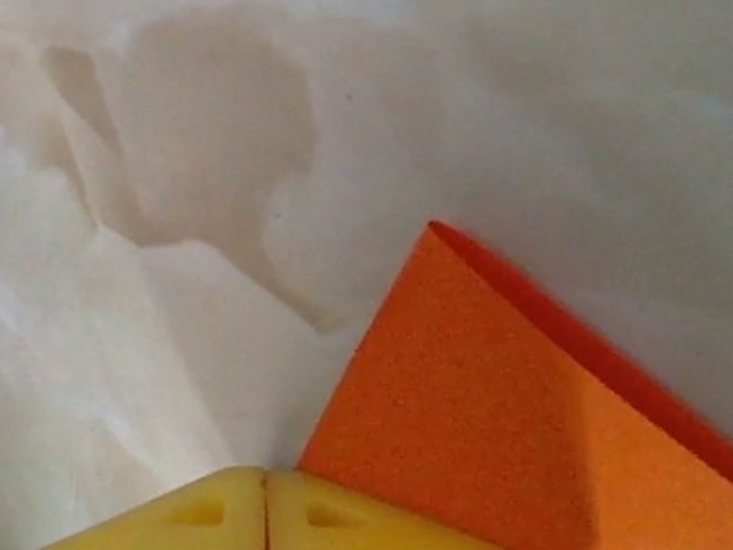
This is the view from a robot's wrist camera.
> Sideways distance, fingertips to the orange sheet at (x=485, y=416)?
1.7cm right, approximately.
